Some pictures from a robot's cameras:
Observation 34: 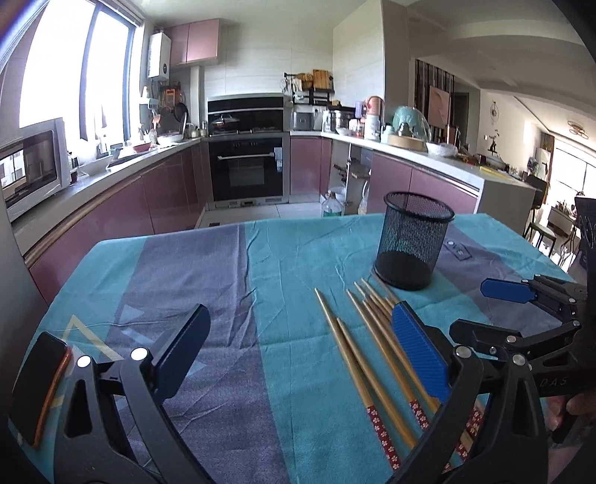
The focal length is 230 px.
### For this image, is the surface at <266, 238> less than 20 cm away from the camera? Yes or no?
No.

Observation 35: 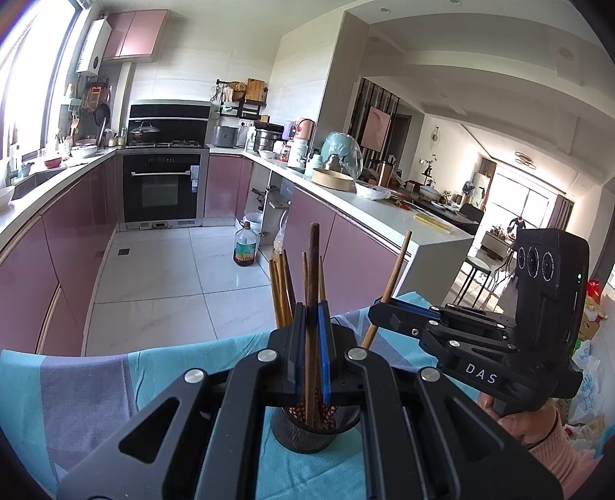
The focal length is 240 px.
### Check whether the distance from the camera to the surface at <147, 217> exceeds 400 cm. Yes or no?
No.

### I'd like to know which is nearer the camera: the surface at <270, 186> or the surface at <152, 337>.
The surface at <152, 337>.

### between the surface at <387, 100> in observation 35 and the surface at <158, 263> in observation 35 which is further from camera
The surface at <387, 100> in observation 35.

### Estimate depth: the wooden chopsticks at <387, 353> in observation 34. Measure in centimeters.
17.3 cm.

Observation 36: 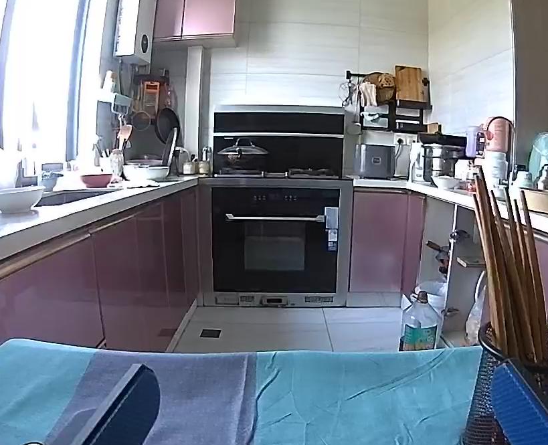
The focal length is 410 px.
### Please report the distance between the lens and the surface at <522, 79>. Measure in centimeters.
170.5 cm.

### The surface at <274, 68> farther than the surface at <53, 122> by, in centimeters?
94.8 cm.

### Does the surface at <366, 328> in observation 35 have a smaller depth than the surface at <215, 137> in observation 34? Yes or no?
Yes.

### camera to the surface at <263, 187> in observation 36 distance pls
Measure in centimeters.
248.6 cm.

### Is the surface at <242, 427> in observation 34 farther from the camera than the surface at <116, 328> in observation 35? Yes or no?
No.

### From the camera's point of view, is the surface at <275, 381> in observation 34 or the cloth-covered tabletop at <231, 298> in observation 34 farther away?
The cloth-covered tabletop at <231, 298> in observation 34.

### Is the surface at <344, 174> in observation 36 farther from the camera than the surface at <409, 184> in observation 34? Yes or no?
Yes.

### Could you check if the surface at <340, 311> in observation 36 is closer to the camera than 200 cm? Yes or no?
No.

